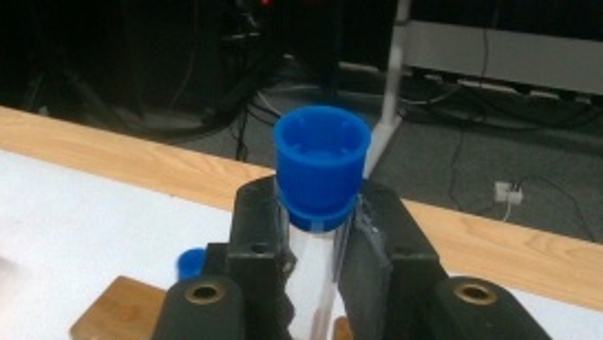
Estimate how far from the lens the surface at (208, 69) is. 1.60 meters.
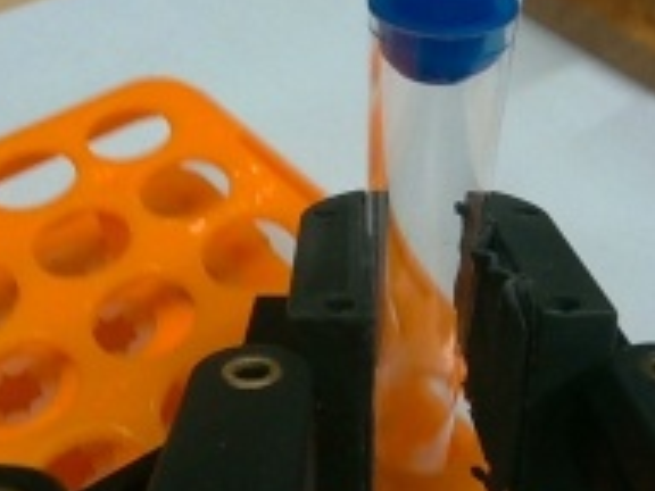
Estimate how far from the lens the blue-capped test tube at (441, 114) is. 0.06 meters.
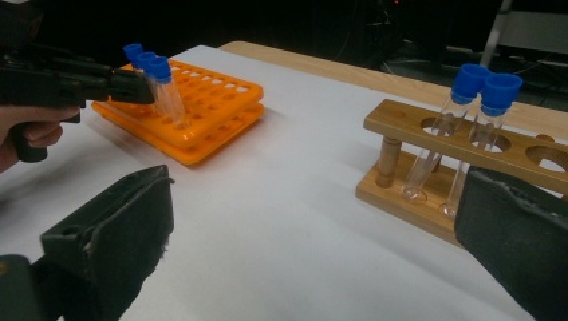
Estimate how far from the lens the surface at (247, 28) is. 1.57 meters.
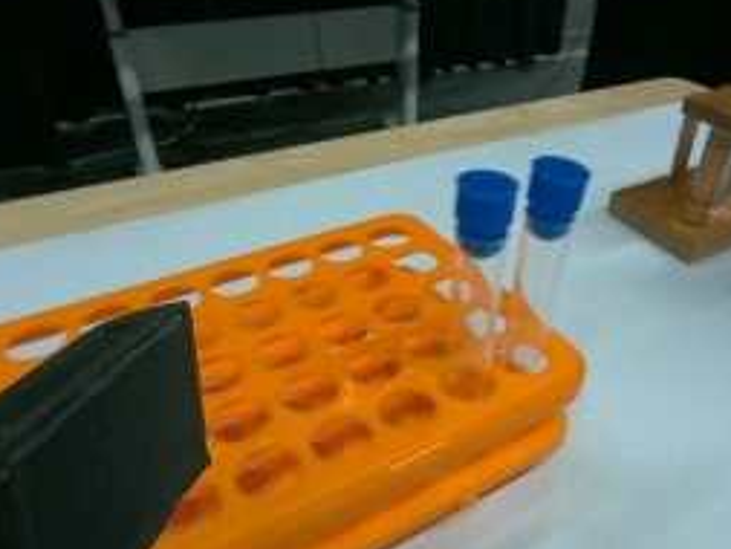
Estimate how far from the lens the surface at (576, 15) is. 2.66 meters.
